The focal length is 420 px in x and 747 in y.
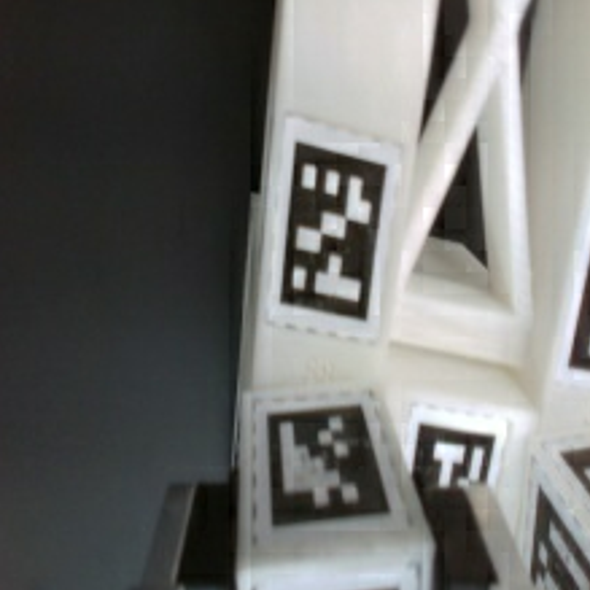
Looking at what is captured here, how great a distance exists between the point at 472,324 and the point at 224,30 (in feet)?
0.393

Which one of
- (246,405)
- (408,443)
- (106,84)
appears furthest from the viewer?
(106,84)

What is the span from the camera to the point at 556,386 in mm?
110

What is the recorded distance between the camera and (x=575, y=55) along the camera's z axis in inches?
4.19

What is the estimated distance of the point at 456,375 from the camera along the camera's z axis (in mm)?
110

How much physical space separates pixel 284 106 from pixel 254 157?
0.340ft

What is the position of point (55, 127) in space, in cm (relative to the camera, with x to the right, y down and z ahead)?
(-9.9, -3.9, 17.7)

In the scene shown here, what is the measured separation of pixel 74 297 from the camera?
0.626 feet

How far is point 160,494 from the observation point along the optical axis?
213 millimetres

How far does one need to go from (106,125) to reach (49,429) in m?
0.086

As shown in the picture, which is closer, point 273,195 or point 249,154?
point 273,195

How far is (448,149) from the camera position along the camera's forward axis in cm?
10.1

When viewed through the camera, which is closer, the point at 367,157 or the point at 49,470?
the point at 367,157

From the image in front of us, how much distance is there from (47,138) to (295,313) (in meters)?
0.138

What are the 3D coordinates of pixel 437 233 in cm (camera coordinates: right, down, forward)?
(6.8, -1.7, 20.2)

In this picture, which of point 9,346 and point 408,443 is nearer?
point 408,443

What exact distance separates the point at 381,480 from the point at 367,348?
1.08 inches

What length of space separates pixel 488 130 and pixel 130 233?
14.5cm

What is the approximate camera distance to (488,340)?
0.113m

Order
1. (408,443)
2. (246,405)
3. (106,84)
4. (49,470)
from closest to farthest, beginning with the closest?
(246,405)
(408,443)
(106,84)
(49,470)

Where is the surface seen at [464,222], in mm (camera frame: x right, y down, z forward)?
(81, -19, 202)

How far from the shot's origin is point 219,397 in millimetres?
207

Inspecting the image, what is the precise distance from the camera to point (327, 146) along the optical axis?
0.088m
